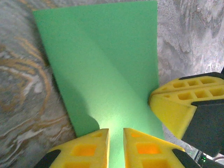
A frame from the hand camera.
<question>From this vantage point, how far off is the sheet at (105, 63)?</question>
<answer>Around 9 cm</answer>
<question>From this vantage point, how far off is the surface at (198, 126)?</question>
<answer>Around 10 cm</answer>
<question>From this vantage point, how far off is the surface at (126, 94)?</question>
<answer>Around 11 cm</answer>
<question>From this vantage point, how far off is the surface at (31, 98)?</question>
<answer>Around 6 cm</answer>
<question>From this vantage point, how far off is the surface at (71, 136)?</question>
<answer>Around 8 cm</answer>
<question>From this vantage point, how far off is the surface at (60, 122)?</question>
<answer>Around 7 cm</answer>
